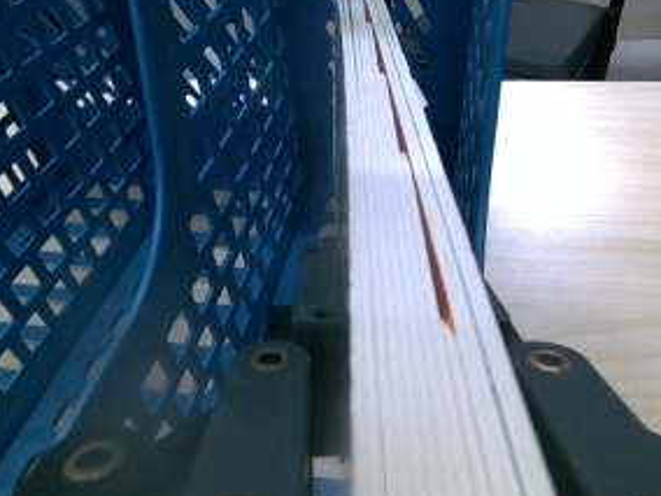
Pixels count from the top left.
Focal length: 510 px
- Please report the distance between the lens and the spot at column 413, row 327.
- It's 69 mm away.
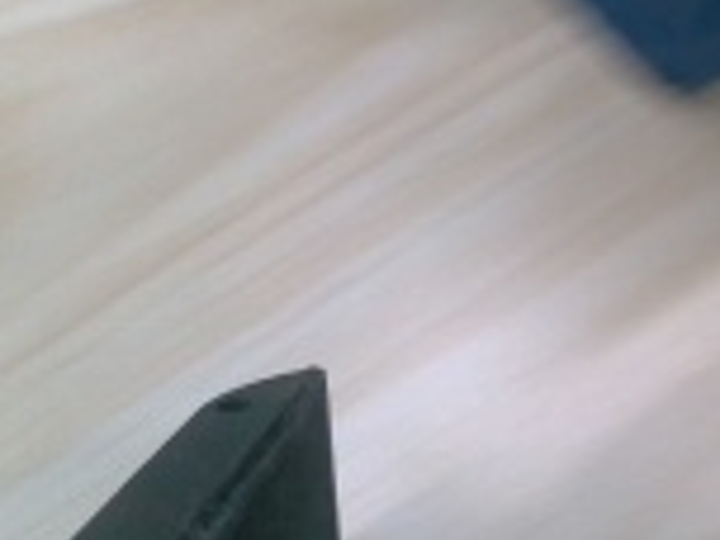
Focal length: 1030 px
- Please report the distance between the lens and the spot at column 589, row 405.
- It's 134 mm away.
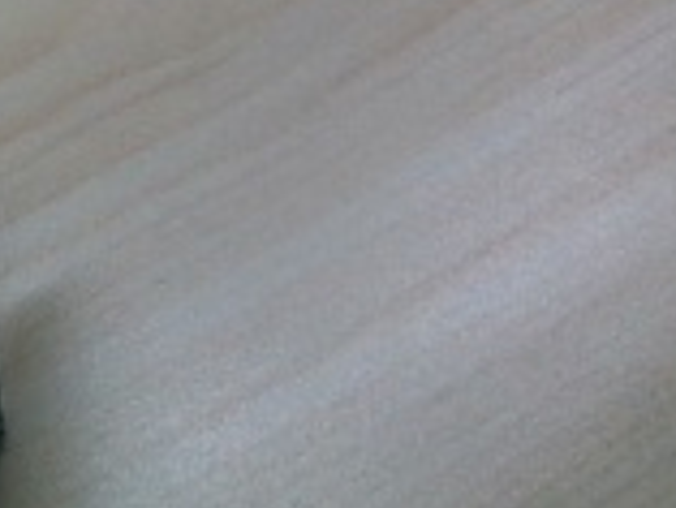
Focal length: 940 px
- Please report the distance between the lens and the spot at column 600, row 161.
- It's 110 mm away.
